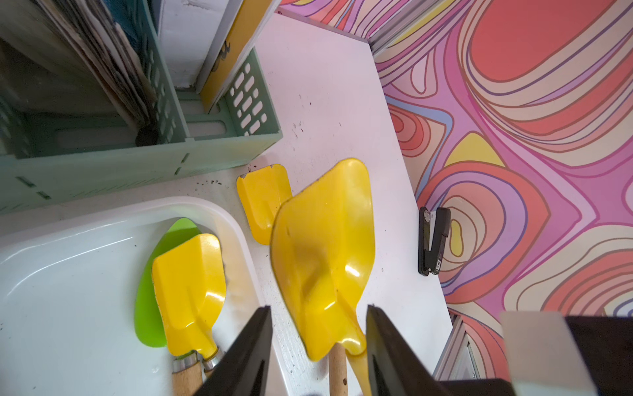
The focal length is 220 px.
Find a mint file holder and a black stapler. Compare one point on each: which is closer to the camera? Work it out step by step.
Mint file holder: pixel (137, 164), depth ≈ 15.4 cm
Black stapler: pixel (433, 240), depth ≈ 51.6 cm
Depths: 15.4 < 51.6
Answer: mint file holder
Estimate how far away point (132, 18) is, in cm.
16.9
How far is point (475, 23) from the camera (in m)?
0.454
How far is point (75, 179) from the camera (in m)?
0.142
